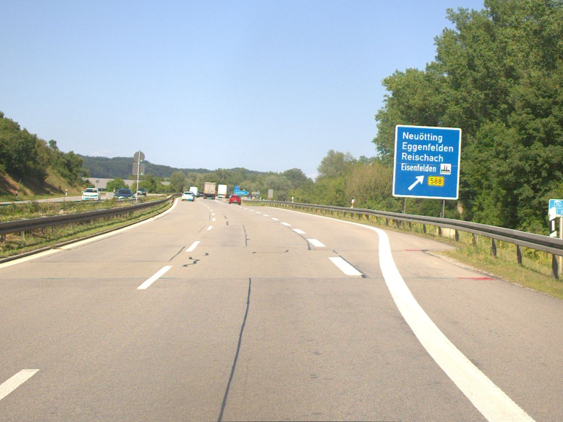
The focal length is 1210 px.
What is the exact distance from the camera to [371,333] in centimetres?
1323

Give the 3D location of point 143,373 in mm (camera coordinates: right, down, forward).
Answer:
(-1163, 1368, 10214)

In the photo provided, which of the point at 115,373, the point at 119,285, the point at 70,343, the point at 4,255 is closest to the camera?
the point at 115,373

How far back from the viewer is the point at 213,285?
20.0 metres

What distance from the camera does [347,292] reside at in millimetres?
18527

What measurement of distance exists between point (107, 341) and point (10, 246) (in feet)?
56.4

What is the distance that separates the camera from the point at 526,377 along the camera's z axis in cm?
1001

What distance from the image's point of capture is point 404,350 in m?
11.8

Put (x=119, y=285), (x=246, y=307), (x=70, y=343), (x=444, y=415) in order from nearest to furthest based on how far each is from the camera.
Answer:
(x=444, y=415), (x=70, y=343), (x=246, y=307), (x=119, y=285)

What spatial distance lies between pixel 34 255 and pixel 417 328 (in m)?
17.1

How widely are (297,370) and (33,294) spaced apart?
870 cm

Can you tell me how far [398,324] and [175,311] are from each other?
10.2ft

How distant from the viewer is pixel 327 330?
44.2ft

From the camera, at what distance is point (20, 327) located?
1392 cm

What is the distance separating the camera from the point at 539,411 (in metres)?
8.45

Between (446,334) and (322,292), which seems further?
(322,292)

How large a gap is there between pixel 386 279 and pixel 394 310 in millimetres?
5634

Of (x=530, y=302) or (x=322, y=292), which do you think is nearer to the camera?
(x=530, y=302)

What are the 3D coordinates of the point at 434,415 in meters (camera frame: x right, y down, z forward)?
(1.07, 1.42, 8.43)

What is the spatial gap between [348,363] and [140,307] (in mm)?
5734

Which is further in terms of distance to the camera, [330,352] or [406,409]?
[330,352]

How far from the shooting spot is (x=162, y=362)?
1100cm

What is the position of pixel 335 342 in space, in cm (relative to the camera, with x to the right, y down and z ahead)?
(55, 135, 1249)
